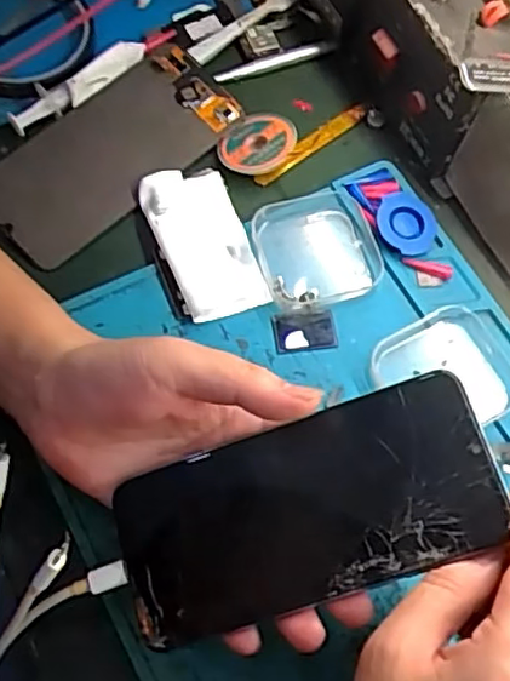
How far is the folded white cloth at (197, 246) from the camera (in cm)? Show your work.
Opposite edges: (172, 170), (233, 315)
Actual size ~ 8.5 cm
Size in the image = sqrt((233 - 172)**2 + (315 - 170)**2) = 157 px
Focal length ~ 760 px
Distance from the camera = focal length * actual size / size in the image = 760 * 8.5 / 157 = 41.1 cm
